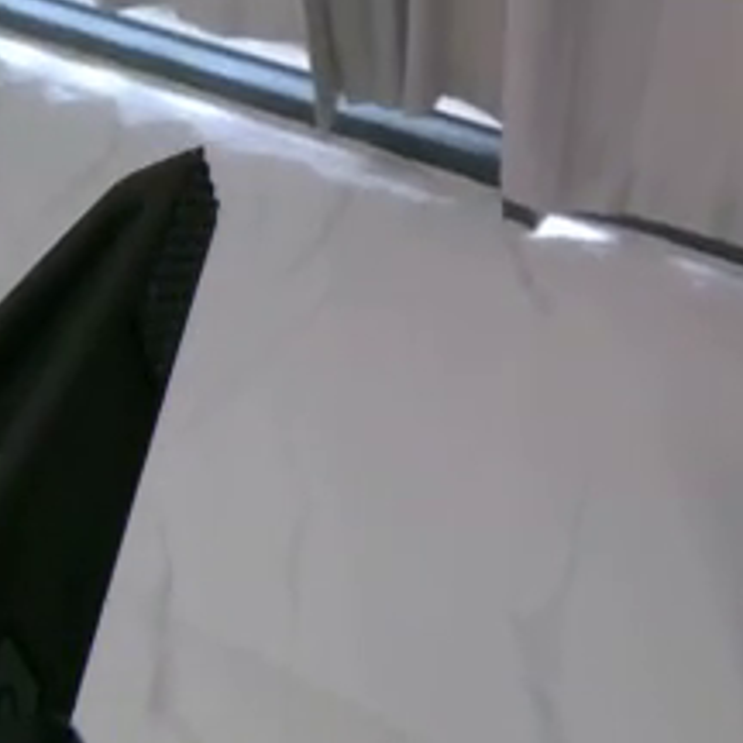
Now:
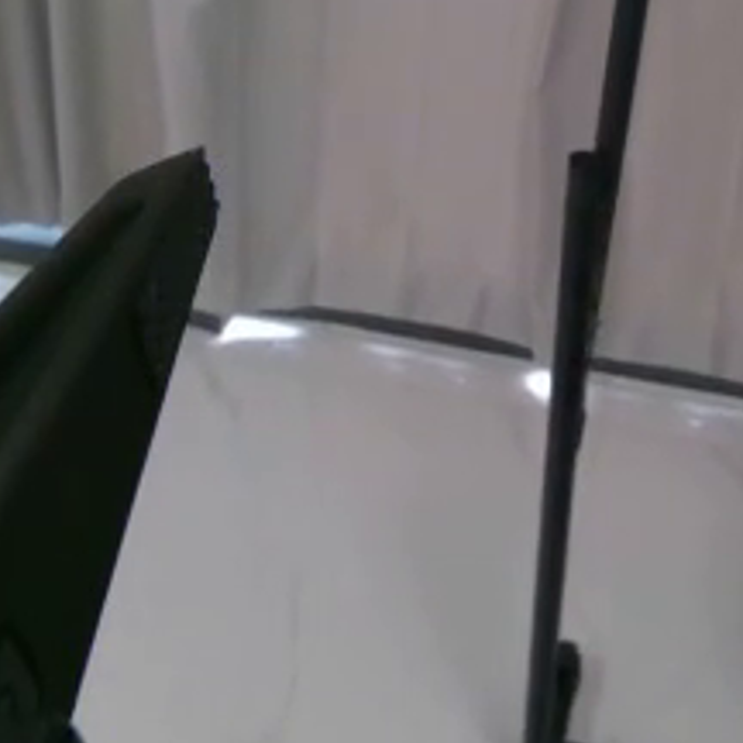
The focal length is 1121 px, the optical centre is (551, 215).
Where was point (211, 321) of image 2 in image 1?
[528, 216]
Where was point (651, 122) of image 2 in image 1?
out of view
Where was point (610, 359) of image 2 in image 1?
out of view
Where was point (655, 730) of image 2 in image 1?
out of view
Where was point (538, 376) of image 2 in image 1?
out of view
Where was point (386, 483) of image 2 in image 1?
[680, 397]
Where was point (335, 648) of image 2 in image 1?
[614, 546]
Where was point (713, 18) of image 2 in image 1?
out of view
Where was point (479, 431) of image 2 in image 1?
out of view
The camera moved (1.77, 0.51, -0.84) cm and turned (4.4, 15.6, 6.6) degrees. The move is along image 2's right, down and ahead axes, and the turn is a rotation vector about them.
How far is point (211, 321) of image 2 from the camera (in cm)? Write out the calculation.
In image 1: (528, 216)
Lens distortion: small
With the camera's turn undone = (528, 216) rotated by (-4.4, -15.6, -6.6) degrees = (218, 326)
Disparity in x = 218 - 211 = 7 px, too small to triangulate
Depth ~ 174.0 cm
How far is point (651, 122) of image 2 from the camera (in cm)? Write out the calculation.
In image 1: out of view, so can't triangulate
Depth ~ 160.3 cm
